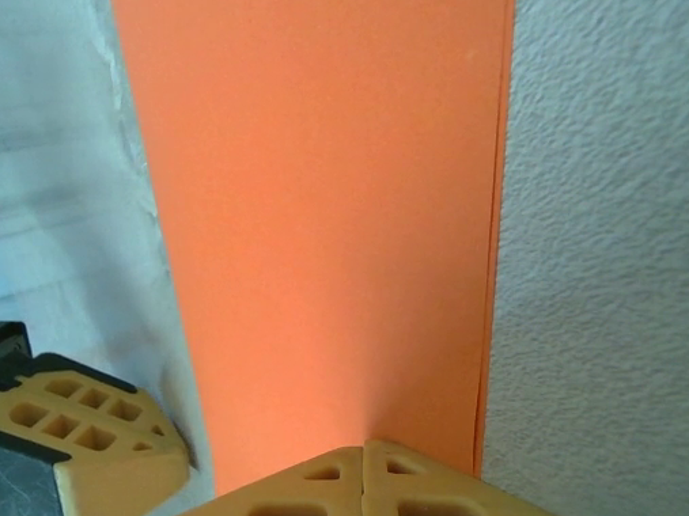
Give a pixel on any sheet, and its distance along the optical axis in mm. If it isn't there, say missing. (329, 197), 76 mm
